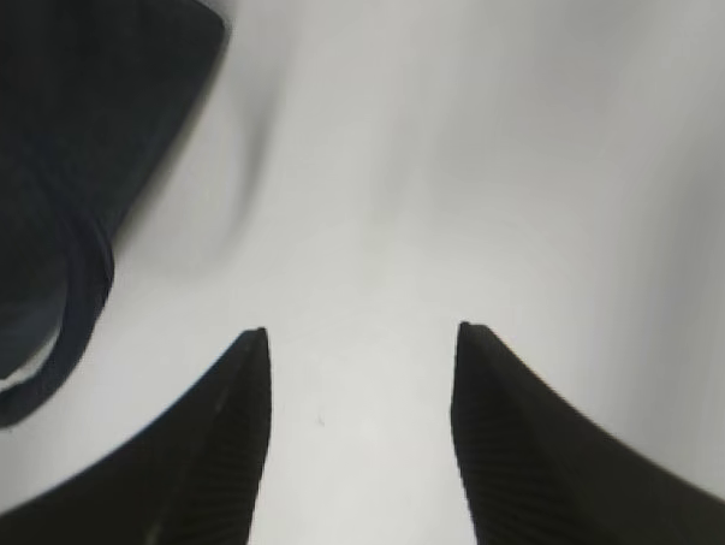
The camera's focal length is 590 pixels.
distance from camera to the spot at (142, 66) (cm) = 28.2
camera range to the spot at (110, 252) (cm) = 31.8
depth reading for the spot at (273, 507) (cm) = 32.4
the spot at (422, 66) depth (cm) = 29.0
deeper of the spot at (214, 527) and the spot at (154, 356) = spot at (154, 356)
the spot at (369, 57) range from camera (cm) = 29.5
